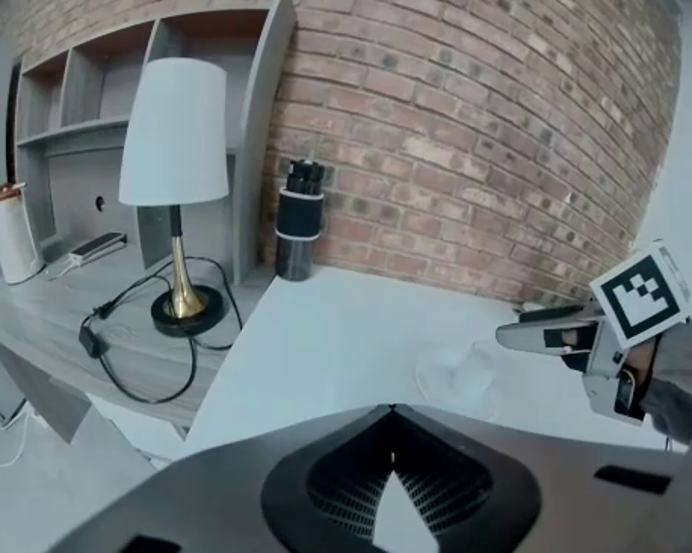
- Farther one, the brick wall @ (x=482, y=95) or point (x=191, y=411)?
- the brick wall @ (x=482, y=95)
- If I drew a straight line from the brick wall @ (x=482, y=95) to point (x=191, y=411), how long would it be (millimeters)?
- approx. 794 mm
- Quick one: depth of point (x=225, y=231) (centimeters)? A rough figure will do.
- approx. 53 cm
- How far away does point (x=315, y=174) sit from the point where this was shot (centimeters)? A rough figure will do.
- approx. 43 cm
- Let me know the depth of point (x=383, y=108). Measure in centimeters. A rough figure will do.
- approx. 45 cm
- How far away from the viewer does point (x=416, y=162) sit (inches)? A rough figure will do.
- approx. 19 in
